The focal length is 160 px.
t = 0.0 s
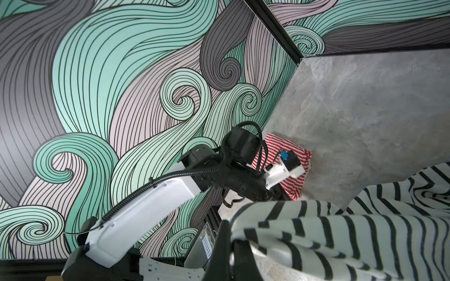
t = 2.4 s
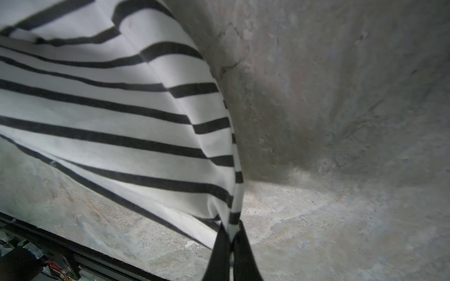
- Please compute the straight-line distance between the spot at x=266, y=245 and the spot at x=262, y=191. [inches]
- Estimated: 2.1 inches.
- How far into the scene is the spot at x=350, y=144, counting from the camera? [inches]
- Its depth is about 3.6 inches.
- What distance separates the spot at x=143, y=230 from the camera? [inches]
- That's 7.4 inches.
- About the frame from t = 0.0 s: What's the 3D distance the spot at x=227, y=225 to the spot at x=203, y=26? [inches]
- 22.4 inches
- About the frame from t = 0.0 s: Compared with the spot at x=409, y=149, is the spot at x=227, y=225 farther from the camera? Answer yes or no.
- No
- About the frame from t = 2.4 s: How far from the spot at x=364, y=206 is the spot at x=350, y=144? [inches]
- About 1.6 inches apart.
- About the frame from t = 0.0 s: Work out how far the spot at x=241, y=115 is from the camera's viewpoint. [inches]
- The camera is 26.2 inches from the spot at x=241, y=115.
